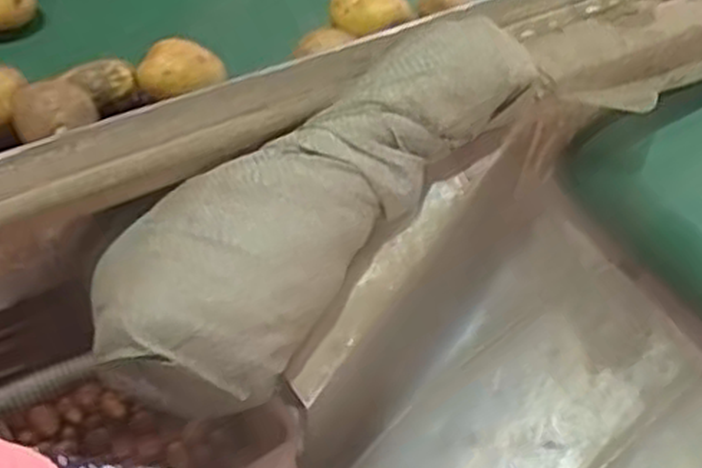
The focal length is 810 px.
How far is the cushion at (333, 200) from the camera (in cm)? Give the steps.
Edges: (472, 16), (149, 400)
Physical size ≈ 28.7 cm
Apparent size = √((472 - 149)² + (400 - 16)²) = 502 px
Distance = focal length × physical size / apparent size = 810 × 28.7 / 502 = 46.3 cm
